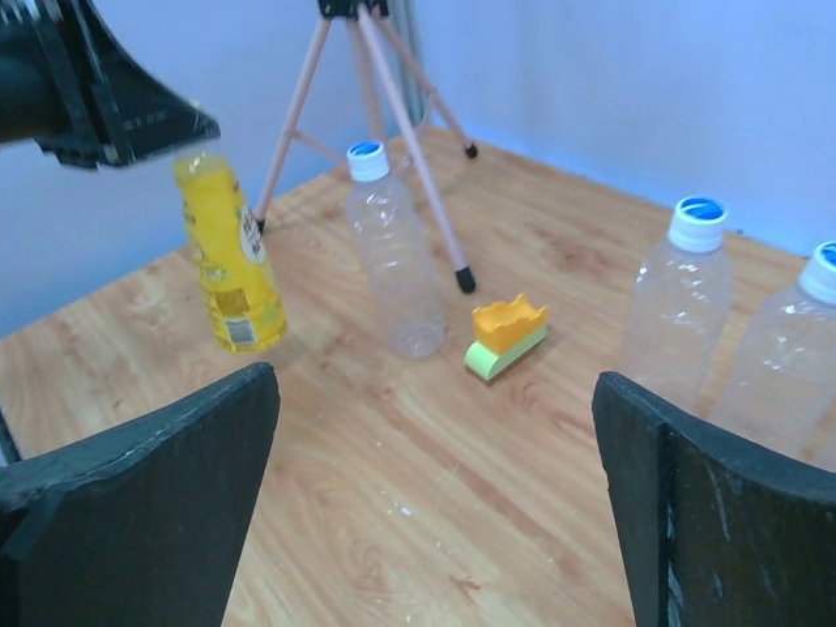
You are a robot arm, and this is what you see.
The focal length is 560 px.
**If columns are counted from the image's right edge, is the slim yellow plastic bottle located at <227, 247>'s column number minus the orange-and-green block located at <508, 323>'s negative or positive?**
Positive.

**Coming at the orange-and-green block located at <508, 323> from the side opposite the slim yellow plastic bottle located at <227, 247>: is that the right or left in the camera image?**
Right.

